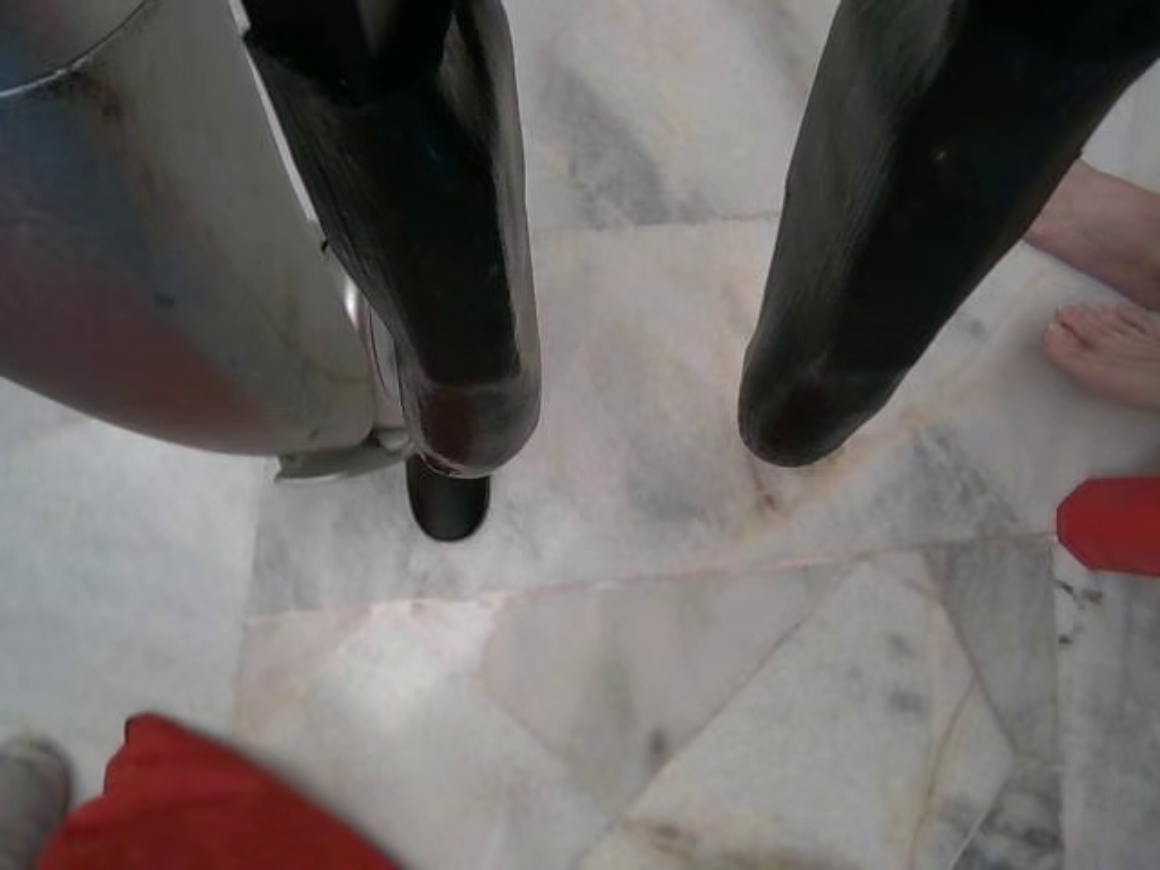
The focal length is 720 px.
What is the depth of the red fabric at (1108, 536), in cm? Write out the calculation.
True size ≈ 7.9 cm
Edge pixels: (1108, 481), (1108, 570)
Size in the image = 570 - 481 = 89 px
Depth = focal length × true size / size in the image = 720 × 7.9 / 89 = 63.9 cm
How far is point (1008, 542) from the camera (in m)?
0.65
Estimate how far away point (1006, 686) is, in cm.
63.7
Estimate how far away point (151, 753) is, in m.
0.55
